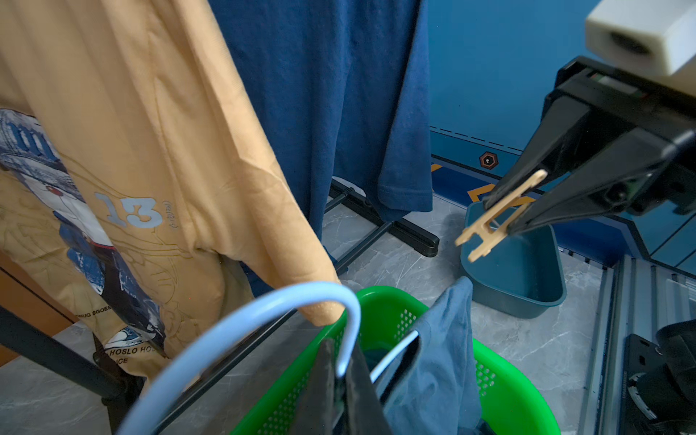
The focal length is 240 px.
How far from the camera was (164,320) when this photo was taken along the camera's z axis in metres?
0.29

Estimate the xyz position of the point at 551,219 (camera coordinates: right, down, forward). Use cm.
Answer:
(14.5, 0.4, 16.7)

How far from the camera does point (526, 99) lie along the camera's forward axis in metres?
0.54

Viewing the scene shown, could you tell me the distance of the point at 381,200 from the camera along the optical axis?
27.8 centimetres

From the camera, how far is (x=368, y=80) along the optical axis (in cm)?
23.7

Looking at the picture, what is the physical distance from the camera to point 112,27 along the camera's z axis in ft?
0.35

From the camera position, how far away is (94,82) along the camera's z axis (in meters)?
0.14

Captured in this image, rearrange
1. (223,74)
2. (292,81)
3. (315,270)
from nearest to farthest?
1. (223,74)
2. (315,270)
3. (292,81)

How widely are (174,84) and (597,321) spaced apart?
0.67m

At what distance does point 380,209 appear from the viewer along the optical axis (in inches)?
12.09

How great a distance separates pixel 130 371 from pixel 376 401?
18.67 inches

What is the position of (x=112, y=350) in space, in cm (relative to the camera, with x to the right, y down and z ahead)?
(-35.3, 19.9, 37.6)

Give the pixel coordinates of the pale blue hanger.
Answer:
(241,323)

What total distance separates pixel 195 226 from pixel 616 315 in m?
0.68

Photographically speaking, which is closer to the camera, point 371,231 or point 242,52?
point 242,52

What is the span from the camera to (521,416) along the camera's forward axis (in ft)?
0.91

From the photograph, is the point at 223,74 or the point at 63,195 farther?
the point at 63,195

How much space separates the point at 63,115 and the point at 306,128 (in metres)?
0.18
